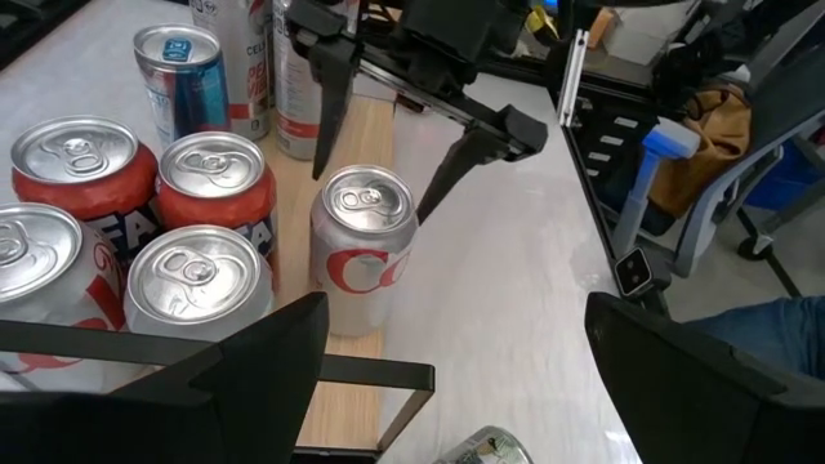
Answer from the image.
To grasp the silver-and-red cola can located at 362,219, the gripper must open about 2.4 inches.
The range from the camera to the silver-and-red cola can located at 362,219 is 9.1 inches.
Of the blue-tabbed can located at 178,57 and the red can located at 84,172, the camera is closer to the red can.
